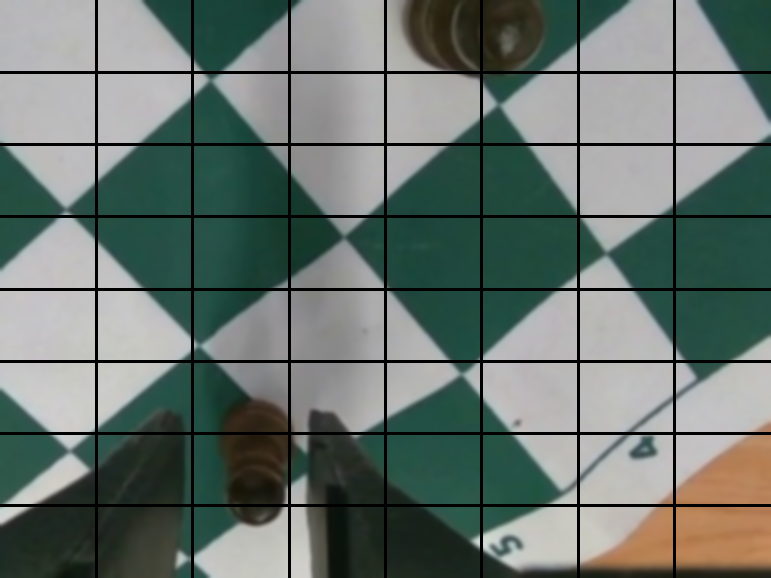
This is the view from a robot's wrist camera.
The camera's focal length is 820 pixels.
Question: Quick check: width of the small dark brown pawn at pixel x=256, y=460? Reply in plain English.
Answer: Width-wise, the small dark brown pawn at pixel x=256, y=460 comes in at 13 millimetres.

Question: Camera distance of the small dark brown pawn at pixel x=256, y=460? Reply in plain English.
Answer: The estimated depth of the small dark brown pawn at pixel x=256, y=460 from the camera is 157 millimetres.

